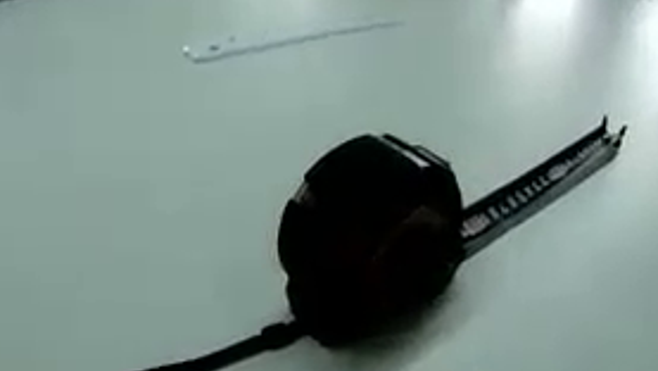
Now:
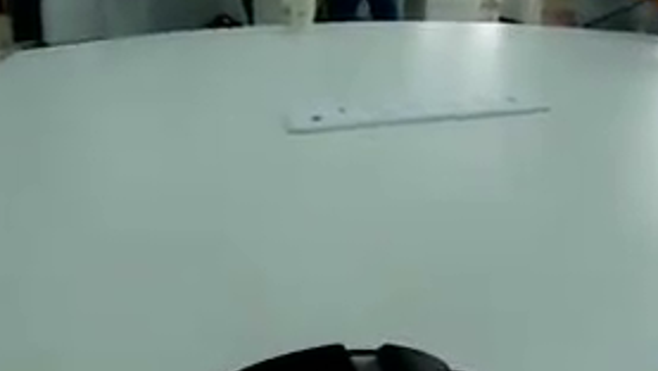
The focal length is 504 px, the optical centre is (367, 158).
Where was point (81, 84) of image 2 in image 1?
out of view
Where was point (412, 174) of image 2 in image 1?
[308, 81]
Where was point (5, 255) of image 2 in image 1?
[18, 193]
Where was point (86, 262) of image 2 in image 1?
[95, 179]
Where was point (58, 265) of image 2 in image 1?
[71, 187]
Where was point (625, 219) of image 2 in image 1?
[472, 96]
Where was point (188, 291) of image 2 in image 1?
[190, 178]
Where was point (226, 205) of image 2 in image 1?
[181, 120]
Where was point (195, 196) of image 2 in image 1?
[152, 118]
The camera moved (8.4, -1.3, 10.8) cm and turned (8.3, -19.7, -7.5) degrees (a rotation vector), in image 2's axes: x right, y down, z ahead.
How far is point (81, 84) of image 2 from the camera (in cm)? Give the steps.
In image 1: out of view, so can't triangulate
Depth: about 60.3 cm
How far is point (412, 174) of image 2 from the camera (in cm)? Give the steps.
In image 1: (308, 81)
Lens distortion: small
Without the rotation = (308, 81) rotated by (-8.3, 19.7, 7.5) degrees = (489, 159)
Shift in x = 489 - 412 = 77 px
Pixels from centre = 489 - 367 = 122 px
Depth = (focal length * move right - pixels from centre * move ahead) / shift = (504 * 8.4 - 122 * 10.8) / 77 = (4233.6 - 1317.6) / 77 = 2916 / 77 = 37.9 cm
